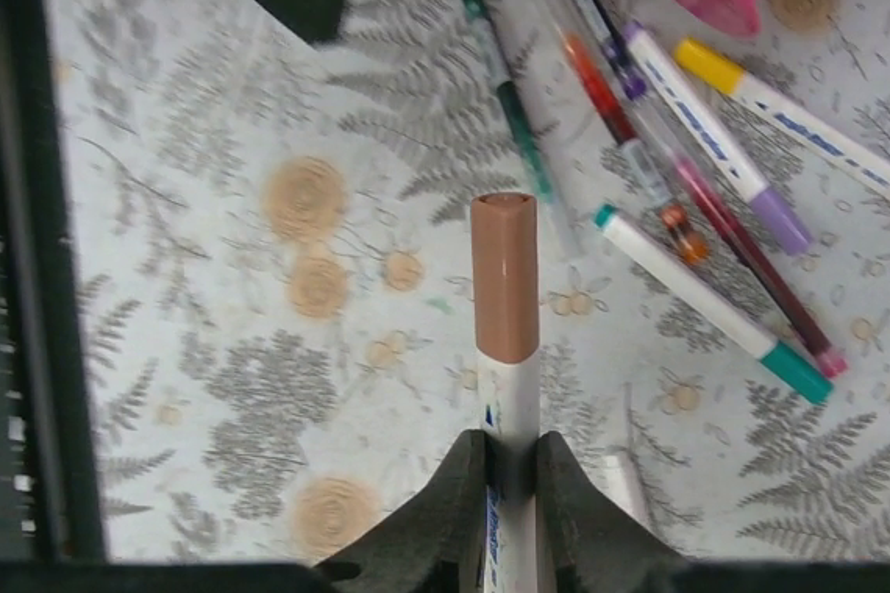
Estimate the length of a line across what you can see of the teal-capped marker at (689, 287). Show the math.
Physical span: about 12.2 cm
Edges: (596, 213), (826, 396)
Span in the image = sqrt((826 - 596)^2 + (396 - 213)^2) = 294 px
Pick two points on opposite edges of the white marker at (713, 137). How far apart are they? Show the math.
Physical span: about 12.3 cm
Edges: (626, 29), (804, 250)
Span in the image = sqrt((804 - 626)^2 + (250 - 29)^2) = 284 px
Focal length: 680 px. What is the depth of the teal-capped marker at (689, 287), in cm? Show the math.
Distance from the camera = focal length * physical span / span in the image = 680 * 12.2 / 294 = 28.2 cm
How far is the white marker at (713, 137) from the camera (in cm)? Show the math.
Distance from the camera = focal length * physical span / span in the image = 680 * 12.3 / 284 = 29.5 cm
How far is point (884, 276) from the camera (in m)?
0.29
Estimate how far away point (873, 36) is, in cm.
29.1
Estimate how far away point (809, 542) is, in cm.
28.4
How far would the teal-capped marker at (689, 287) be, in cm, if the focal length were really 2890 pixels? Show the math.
Distance from the camera = focal length * physical span / span in the image = 2890 * 12.2 / 294 = 119.9 cm
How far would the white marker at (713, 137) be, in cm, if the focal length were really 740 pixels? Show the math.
Distance from the camera = focal length * physical span / span in the image = 740 * 12.3 / 284 = 32.0 cm
